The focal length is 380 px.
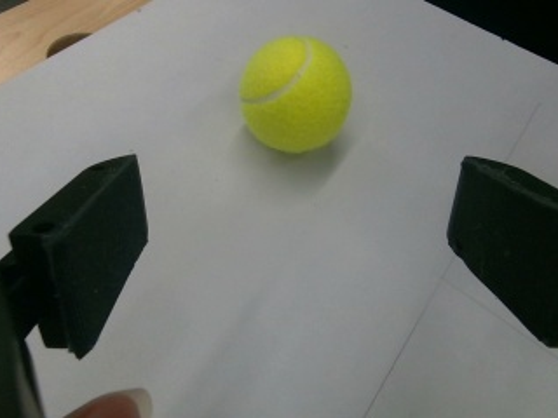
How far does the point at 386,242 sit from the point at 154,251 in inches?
5.18

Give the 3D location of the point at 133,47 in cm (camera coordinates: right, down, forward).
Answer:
(-11.0, -12.1, 28.2)

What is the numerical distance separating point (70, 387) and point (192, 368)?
0.176ft

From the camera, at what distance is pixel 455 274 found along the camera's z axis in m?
0.218

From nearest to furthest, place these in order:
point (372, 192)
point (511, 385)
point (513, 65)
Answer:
point (511, 385)
point (372, 192)
point (513, 65)

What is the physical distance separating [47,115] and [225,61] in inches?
5.06

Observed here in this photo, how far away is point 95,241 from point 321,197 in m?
0.170

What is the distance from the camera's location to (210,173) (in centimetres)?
23.3

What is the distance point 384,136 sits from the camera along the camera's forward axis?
265 mm

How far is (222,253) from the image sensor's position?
20.7cm

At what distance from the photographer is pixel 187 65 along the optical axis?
0.279 meters

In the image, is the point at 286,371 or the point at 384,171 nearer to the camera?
the point at 286,371

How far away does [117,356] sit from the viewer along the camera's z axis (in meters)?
0.175

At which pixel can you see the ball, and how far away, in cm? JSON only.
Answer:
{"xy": [297, 94], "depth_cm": 19.7}

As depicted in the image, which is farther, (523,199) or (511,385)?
(511,385)

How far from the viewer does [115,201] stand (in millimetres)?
84

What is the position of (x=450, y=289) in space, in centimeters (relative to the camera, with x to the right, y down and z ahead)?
(9.6, 4.5, 21.2)

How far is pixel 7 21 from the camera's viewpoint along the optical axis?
31.4 cm
